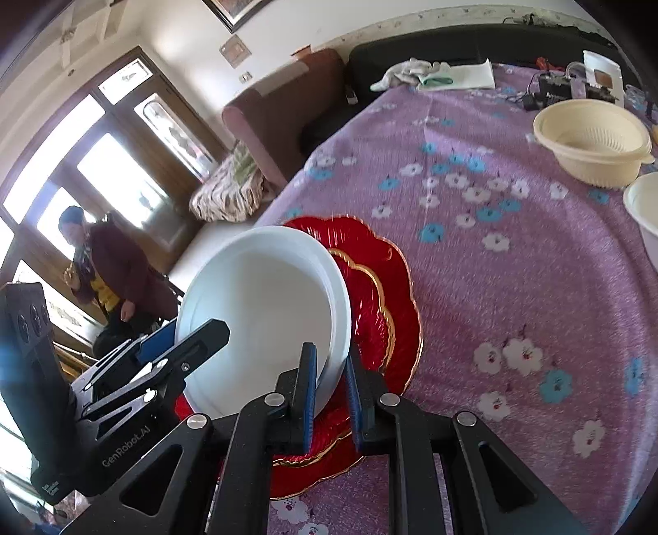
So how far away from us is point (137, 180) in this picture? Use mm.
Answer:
2122 mm
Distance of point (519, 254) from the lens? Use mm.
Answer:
143 mm
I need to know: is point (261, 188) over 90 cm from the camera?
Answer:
yes
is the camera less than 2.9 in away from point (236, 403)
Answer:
no
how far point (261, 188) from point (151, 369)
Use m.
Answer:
1.52 m
